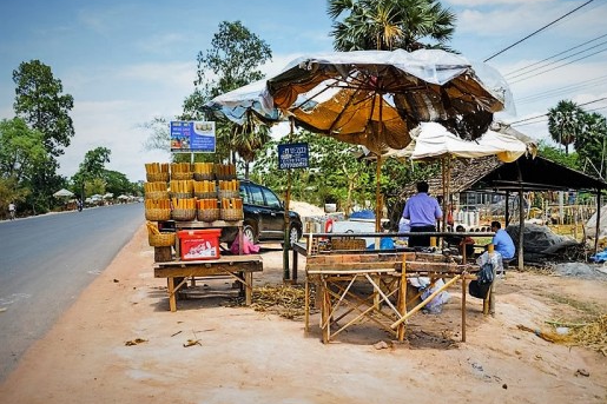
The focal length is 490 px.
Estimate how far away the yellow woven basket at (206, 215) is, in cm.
744.5
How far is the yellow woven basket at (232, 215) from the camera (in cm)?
756.2
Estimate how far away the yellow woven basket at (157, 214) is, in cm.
721.7
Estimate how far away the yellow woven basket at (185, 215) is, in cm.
726.0
